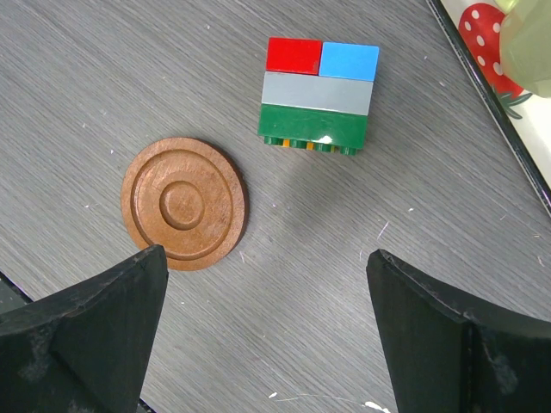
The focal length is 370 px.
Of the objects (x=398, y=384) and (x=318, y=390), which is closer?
(x=398, y=384)

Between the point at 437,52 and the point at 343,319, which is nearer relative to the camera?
the point at 437,52

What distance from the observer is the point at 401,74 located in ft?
0.871

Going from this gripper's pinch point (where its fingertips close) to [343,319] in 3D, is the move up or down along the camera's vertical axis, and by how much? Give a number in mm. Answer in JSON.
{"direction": "down", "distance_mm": 71}

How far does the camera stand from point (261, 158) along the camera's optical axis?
294 mm

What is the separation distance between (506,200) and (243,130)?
19.9cm

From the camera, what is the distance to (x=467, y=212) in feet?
0.880

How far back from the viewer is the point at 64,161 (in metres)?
0.331

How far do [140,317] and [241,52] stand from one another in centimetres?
22.9

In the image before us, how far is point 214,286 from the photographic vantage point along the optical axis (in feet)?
1.038

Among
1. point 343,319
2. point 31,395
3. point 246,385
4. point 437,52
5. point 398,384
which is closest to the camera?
point 31,395

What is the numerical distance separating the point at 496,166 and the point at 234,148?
0.192m

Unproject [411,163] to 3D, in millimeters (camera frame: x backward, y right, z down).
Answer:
(-272, 99, -32)

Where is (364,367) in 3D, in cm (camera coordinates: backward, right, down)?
(-29.9, 7.2, 13.1)

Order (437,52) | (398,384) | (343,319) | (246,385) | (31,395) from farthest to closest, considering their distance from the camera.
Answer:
(246,385) > (343,319) > (437,52) > (398,384) > (31,395)

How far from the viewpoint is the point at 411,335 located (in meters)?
0.103

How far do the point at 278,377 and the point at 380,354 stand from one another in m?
0.088

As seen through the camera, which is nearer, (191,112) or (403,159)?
(403,159)

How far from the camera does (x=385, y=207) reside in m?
0.280

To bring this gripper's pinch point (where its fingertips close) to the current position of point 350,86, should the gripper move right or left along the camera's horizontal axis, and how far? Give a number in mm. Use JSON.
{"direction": "right", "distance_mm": 47}

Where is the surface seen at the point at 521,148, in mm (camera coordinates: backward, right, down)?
(-243, 161, -38)

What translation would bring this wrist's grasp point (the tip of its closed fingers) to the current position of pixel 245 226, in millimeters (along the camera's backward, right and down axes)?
(-152, -20, -3)

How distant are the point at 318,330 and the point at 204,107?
0.202 metres

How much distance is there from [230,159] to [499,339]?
250 mm

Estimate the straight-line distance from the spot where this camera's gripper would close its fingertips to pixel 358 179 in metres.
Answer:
0.153

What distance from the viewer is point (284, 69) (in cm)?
21.9

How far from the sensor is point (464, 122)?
261 mm
